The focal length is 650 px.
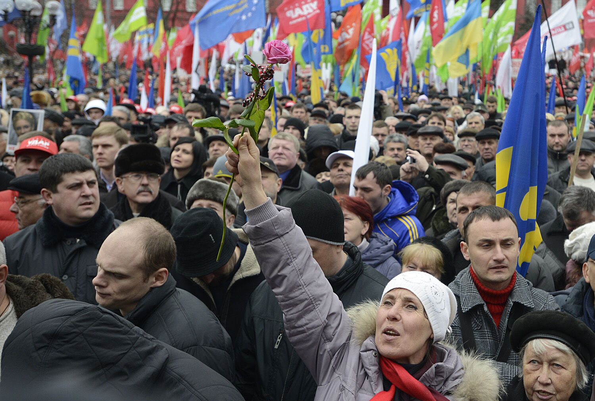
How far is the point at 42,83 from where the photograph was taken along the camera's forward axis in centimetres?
1809

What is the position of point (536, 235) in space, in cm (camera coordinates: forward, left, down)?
(415, -152, 22)

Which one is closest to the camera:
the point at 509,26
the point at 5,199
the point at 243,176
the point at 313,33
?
the point at 243,176

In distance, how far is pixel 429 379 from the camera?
2139 mm

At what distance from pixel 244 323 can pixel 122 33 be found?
14.8 m

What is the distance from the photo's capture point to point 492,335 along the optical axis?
2902 millimetres

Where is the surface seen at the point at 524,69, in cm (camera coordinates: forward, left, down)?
(447, -156, -90)

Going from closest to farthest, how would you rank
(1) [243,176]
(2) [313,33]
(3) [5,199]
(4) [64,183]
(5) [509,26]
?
(1) [243,176] → (4) [64,183] → (3) [5,199] → (5) [509,26] → (2) [313,33]

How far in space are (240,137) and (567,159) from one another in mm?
6559

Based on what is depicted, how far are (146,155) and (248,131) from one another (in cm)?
281

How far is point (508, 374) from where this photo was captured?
2697 millimetres

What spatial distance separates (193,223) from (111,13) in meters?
62.1

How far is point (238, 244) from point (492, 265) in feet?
4.36

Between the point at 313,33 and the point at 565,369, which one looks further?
the point at 313,33

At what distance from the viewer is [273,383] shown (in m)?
2.72

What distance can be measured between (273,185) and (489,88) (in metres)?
13.6

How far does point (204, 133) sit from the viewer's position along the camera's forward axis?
8.90m

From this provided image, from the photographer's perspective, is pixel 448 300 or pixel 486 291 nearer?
pixel 448 300

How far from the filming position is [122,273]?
2.66 meters

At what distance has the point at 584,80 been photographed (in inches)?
378

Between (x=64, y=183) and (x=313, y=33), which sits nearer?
(x=64, y=183)

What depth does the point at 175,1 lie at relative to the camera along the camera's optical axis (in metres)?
56.2

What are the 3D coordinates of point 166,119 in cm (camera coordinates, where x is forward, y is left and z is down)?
(927, 187, -115)
